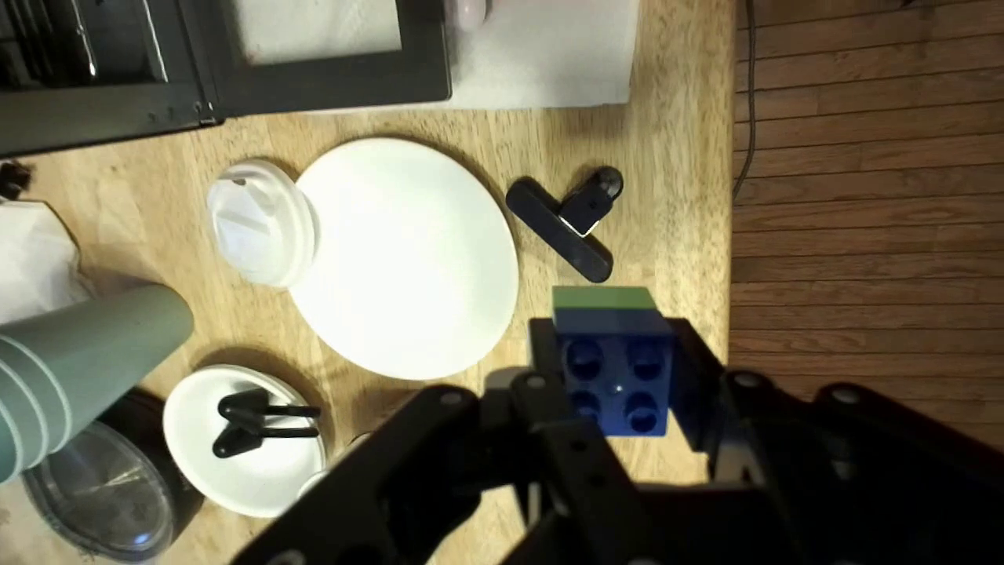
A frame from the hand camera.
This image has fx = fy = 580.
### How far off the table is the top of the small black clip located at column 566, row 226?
Its top is 2.5 cm up.

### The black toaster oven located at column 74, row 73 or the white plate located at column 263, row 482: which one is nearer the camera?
It looks like the black toaster oven is nearer.

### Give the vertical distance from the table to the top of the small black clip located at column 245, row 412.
Its top is 4.0 cm up.

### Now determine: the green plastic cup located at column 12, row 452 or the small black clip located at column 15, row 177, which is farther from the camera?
The small black clip is further.

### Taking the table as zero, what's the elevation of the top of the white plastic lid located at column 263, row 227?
It reaches 3.2 cm.

